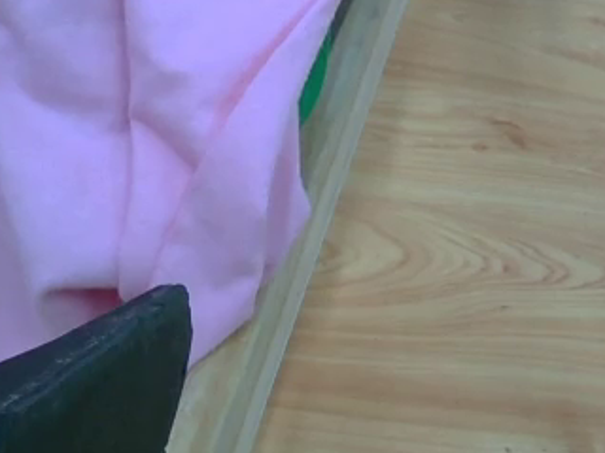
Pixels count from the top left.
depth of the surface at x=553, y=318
0.300 m.

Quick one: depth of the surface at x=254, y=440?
0.272 m.

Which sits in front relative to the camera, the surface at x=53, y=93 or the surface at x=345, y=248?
The surface at x=53, y=93.

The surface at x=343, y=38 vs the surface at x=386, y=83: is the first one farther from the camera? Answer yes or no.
No.

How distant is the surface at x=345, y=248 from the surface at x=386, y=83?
0.112 m.

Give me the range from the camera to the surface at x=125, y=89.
0.237 m.

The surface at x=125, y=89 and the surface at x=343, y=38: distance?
0.129 m.

